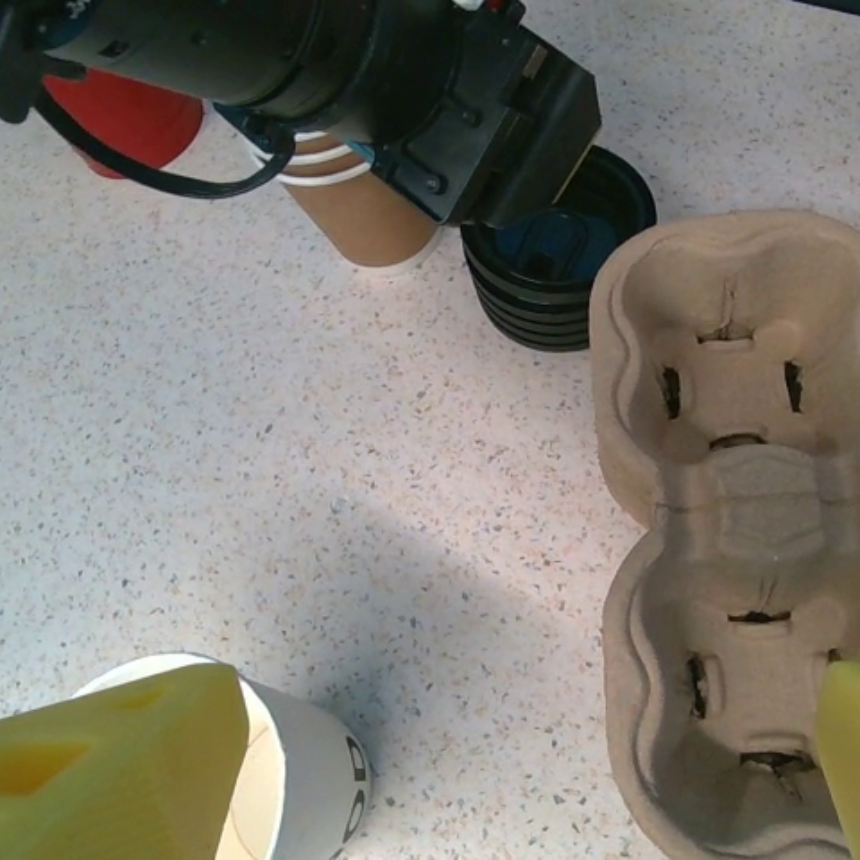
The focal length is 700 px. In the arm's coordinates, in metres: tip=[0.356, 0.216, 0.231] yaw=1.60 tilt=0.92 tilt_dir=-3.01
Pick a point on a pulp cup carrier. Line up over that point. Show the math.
Pulp cup carrier: pixel (756, 522)
Where the gripper would land: (602, 751)
Gap right in the image ≈ 0.055 m
Gap up in the image ≈ 0.060 m
Image right, in the arm's axes = (cos(yaw), sin(yaw)) = (cos(1.60), sin(1.60)) = (-0.029, 1.000)
Image up, in the arm's axes = (-sin(yaw), cos(yaw)) = (-1.000, -0.029)
Move = gap right * image right + gap up * image up = 0.055 * (-0.029, 1.000) + 0.060 * (-1.000, -0.029) = (-0.062, 0.053) m
New position = tip + move = (0.356, 0.216) + (-0.062, 0.053) = (0.294, 0.269) m
Distance to move = sqrt((-0.062)^2 + 0.053^2) = 0.082 m
Lined up before the move (within 0.02 m)? 0.082 >= 0.02, so no
